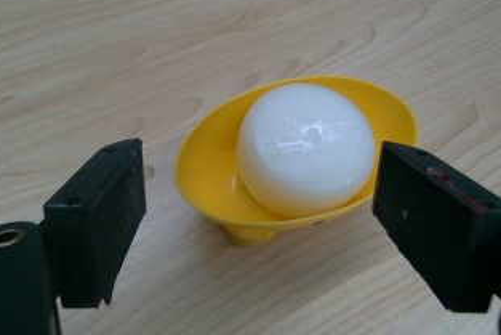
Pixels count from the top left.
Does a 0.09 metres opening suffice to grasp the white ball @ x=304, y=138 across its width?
yes
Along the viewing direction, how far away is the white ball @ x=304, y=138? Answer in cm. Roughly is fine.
about 16 centimetres
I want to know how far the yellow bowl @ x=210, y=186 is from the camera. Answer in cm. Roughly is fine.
about 18 centimetres
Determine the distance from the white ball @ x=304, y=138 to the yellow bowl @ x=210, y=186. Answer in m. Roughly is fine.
about 0.05 metres
